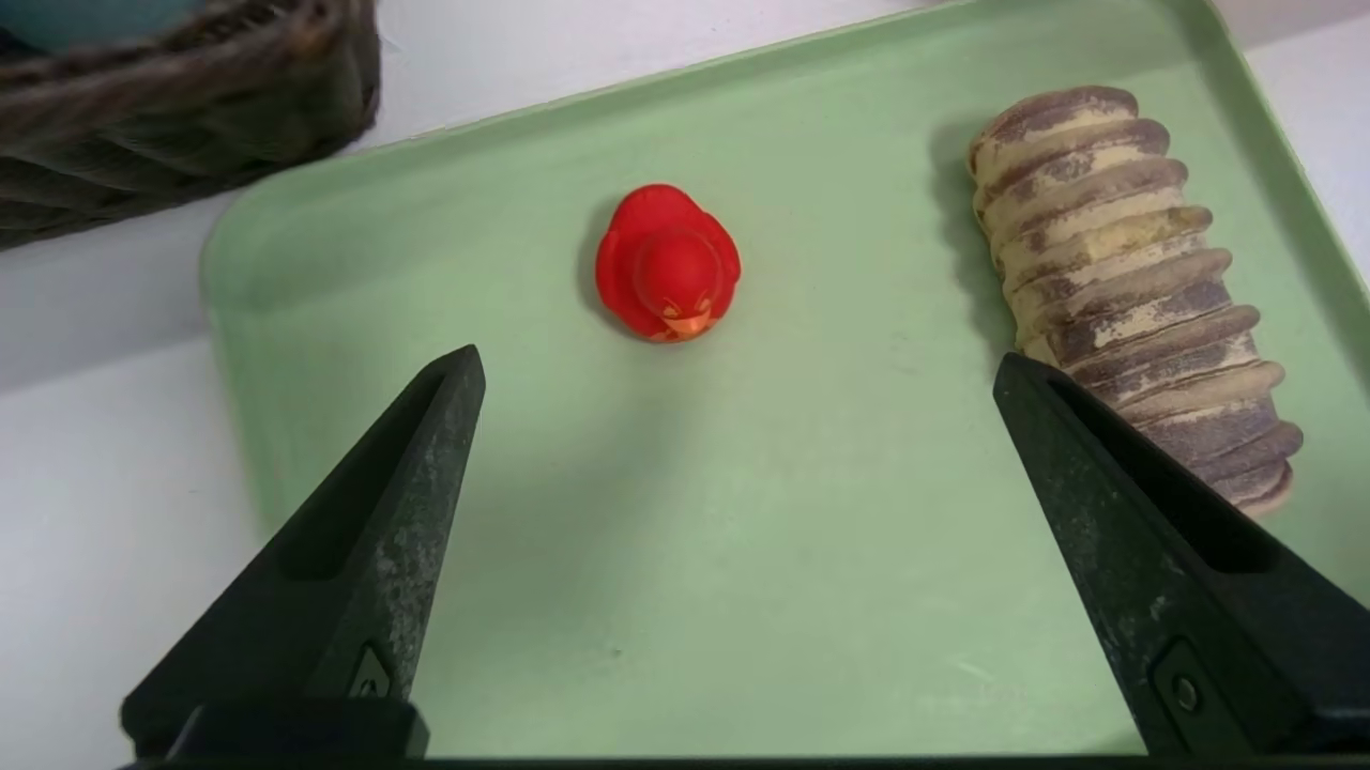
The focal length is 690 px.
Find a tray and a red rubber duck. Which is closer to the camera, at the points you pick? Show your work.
Tray: pixel (754, 575), depth ≈ 22.2 cm
Red rubber duck: pixel (668, 265), depth ≈ 19.9 cm
Comparison: 19.9 < 22.2
Closer: red rubber duck
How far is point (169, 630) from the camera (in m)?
0.210
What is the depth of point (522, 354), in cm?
23.1
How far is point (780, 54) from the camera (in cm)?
25.2
